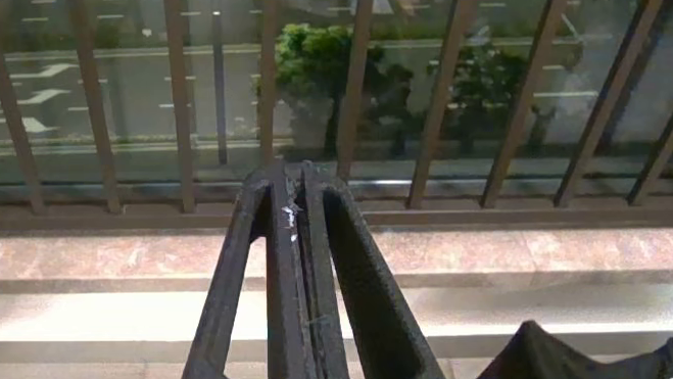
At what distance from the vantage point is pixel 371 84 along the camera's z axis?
993 millimetres

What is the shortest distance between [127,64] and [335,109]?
311 millimetres

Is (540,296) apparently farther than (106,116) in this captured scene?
Yes

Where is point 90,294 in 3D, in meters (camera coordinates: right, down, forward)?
(-0.425, 0.181, 1.103)

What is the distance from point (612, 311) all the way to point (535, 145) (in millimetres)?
372

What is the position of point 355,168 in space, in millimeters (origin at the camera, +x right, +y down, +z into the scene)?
(28, -35, 1111)

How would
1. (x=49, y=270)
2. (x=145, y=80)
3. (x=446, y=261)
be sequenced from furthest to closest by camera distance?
(x=446, y=261) → (x=49, y=270) → (x=145, y=80)

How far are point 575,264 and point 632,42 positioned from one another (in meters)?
0.37

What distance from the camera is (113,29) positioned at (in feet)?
2.85

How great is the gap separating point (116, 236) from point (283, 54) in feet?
1.38

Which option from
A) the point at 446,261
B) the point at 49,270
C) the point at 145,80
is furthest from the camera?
the point at 446,261

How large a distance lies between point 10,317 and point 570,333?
1023 millimetres

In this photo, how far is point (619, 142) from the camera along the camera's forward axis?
115.0cm

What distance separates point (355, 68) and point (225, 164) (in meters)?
0.27

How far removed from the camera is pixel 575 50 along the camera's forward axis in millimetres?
1003

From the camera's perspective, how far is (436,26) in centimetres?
93.7

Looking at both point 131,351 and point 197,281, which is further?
point 131,351

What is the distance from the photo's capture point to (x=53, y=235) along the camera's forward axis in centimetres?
106.2

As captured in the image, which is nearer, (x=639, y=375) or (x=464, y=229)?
(x=639, y=375)

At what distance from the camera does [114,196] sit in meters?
1.04

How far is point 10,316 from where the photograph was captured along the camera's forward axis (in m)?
1.11

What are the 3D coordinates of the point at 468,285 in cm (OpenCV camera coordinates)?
(21.1, 15.8, 114.1)

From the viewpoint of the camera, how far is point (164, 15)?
851mm
